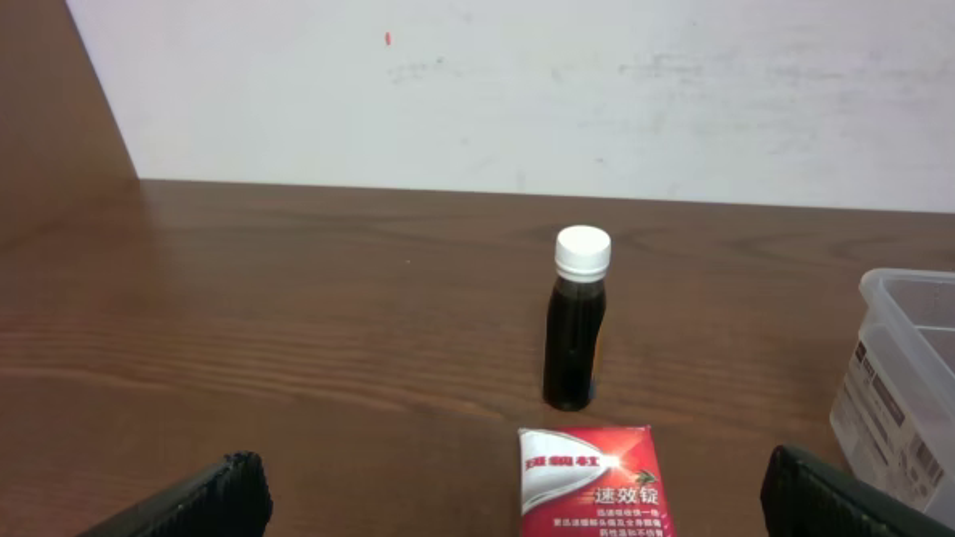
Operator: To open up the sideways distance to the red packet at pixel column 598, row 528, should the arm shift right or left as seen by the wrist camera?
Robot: left
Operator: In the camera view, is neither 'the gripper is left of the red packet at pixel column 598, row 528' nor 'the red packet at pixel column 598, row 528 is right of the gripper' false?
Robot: yes
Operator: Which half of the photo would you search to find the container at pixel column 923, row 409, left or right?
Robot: right
